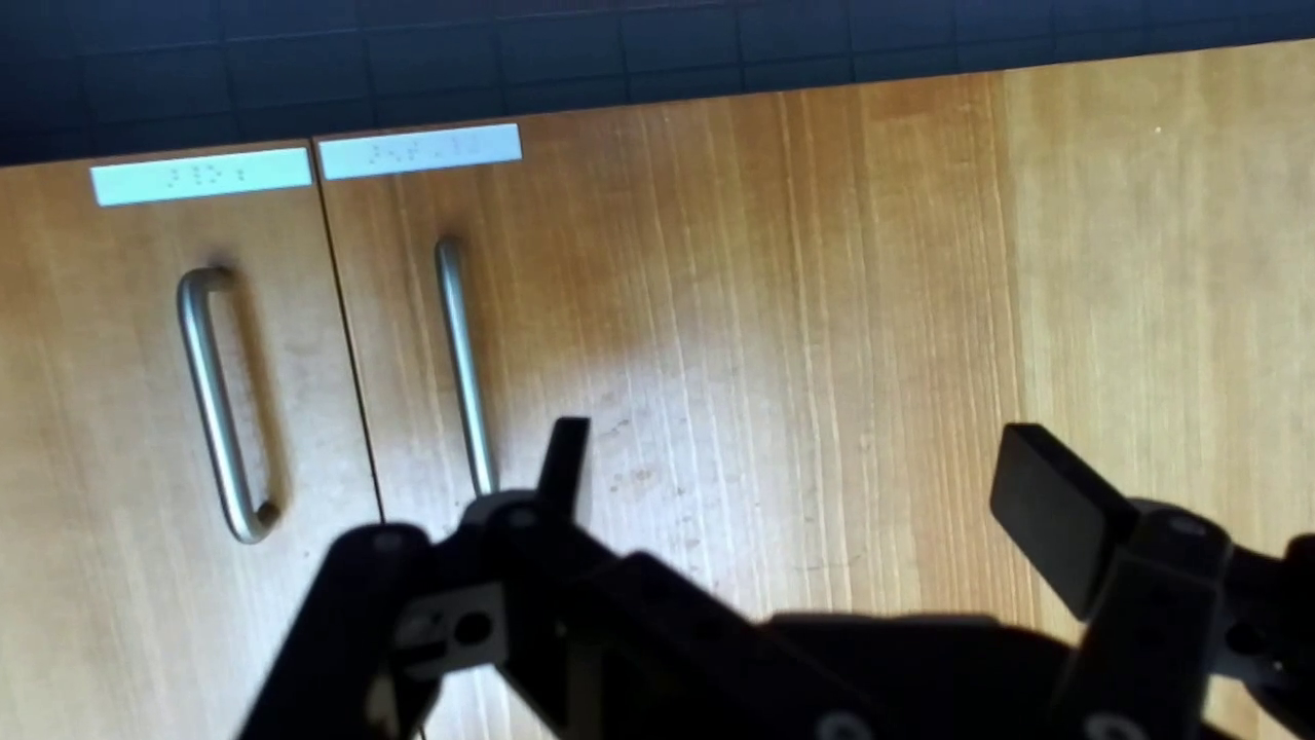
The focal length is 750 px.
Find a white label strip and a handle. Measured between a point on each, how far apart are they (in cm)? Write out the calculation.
White label strip: at (481, 145), depth ≈ 30.0 cm
Handle: at (202, 281), depth ≈ 27.4 cm
Offset across the image ≈ 11.1 cm
Depth offset = 30.0 - 27.4 = 2.6 cm
Total distance = sqrt(offset across the image^2 + depth offset^2) = sqrt(11.1^2 + 2.6^2) = 11.4 cm
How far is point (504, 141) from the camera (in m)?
0.301
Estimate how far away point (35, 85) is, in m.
0.540
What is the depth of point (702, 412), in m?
0.326
